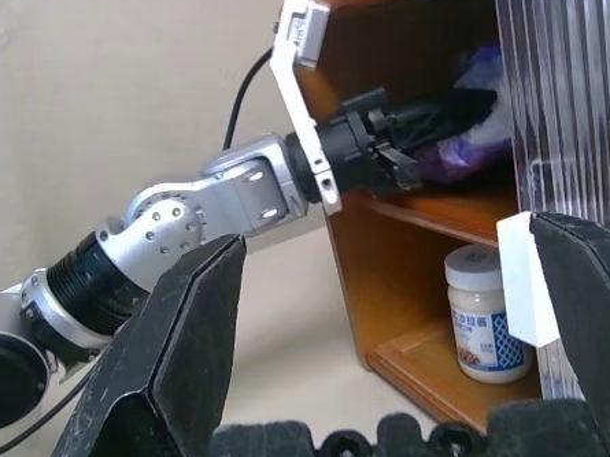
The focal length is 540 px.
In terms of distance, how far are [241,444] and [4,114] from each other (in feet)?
2.685

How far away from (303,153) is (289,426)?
256 millimetres

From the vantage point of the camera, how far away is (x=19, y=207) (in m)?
0.773

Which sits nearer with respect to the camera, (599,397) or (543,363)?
(599,397)

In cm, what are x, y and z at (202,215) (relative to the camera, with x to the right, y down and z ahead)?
(-5.8, -0.8, 30.7)

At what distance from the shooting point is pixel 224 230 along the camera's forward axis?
1.020ft

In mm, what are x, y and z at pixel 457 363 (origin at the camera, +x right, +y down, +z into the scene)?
(126, 111, 444)

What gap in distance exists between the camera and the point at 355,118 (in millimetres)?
312

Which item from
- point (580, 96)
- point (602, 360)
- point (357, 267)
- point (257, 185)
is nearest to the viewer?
point (602, 360)

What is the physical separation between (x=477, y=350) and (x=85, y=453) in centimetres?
36.8

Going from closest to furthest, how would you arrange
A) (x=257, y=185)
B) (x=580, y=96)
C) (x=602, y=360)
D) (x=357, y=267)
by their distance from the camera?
1. (x=602, y=360)
2. (x=580, y=96)
3. (x=257, y=185)
4. (x=357, y=267)

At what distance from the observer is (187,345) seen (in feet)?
0.258

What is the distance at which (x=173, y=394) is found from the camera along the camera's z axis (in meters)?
0.073

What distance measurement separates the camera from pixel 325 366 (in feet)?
1.720

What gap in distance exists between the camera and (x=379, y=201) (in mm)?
387

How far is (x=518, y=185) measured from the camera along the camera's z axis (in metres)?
0.251

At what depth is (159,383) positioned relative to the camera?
0.229 ft

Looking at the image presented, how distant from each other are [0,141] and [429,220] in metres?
0.667

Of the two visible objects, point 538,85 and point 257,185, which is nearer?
point 538,85

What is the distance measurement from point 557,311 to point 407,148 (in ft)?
0.795

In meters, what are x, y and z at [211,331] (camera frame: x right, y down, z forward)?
(-0.015, 0.017, 0.090)

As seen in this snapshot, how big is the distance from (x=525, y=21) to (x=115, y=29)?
2.227 feet

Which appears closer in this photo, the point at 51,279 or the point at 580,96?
the point at 580,96
